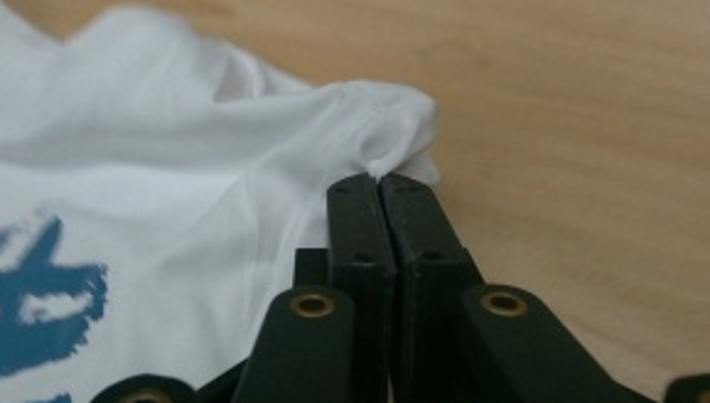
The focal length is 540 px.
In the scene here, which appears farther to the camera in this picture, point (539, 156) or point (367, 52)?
point (367, 52)

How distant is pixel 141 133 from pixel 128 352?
6.2 cm

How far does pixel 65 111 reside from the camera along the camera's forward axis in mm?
148

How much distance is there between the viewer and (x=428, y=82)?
153 mm

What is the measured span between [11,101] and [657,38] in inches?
7.60

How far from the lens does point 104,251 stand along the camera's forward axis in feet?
0.400

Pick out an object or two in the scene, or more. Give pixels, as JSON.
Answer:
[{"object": "sleeve", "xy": [386, 131]}]

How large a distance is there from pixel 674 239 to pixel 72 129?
0.515 ft

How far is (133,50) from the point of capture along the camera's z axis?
15.6 centimetres

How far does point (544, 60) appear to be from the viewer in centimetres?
15.5

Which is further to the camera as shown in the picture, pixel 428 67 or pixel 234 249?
pixel 428 67

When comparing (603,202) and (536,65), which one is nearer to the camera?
(603,202)

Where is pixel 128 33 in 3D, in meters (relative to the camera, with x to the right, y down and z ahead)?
(-0.070, -0.052, 0.159)

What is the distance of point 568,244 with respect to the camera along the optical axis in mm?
128

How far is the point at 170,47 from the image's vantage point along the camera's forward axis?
6.07 inches

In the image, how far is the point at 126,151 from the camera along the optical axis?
14.1cm

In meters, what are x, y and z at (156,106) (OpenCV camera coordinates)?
(-0.054, -0.026, 0.142)

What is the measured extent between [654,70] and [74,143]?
16.2 cm
